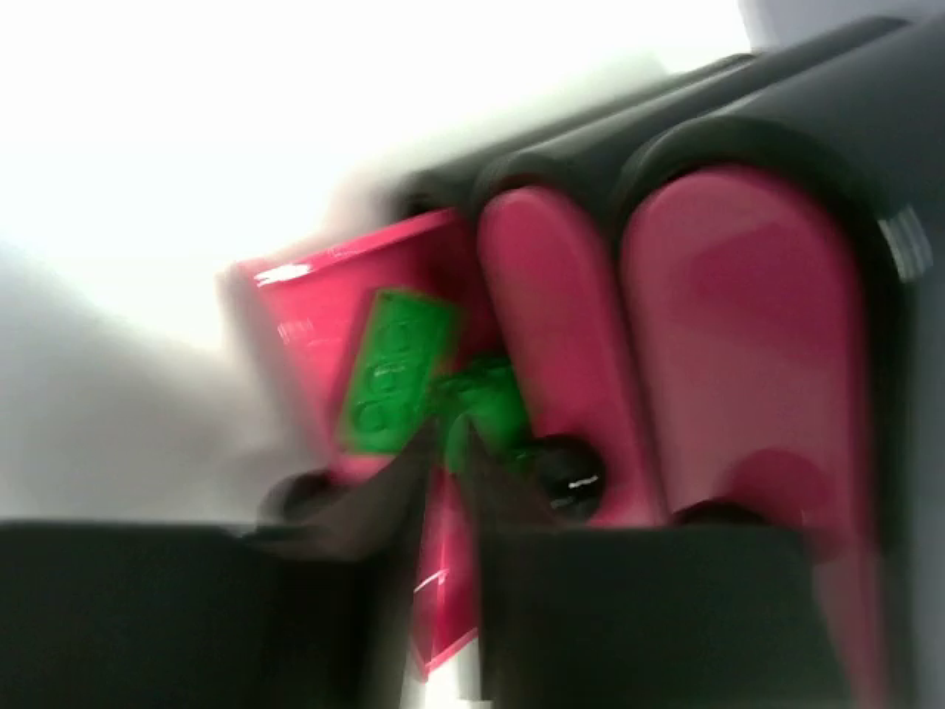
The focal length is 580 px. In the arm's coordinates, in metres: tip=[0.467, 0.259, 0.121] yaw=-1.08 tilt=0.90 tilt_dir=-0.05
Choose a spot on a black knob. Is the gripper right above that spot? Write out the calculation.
Black knob: at (569, 473)
Where the gripper would land: (331, 376)
Offset right in the image ≈ 0.044 m
Offset up in the image ≈ -0.020 m
Image right, in the arm's axes = (cos(yaw), sin(yaw)) = (cos(-1.08), sin(-1.08)) = (0.471, -0.882)
Image up, in the arm's axes = (-sin(yaw), cos(yaw)) = (0.882, 0.471)
Move = offset right × image right + offset up × image up = 0.044 × (0.471, -0.882) + (-0.020) × (0.882, 0.471) = (0.003, -0.048) m
Goal = tip + move = (0.467, 0.259) + (0.003, -0.048) = (0.470, 0.211) m
Distance to move = √(0.003² + (-0.048)²) = 0.048 m
Lined up (within 0.02 m)? 0.048 ≥ 0.02, so no
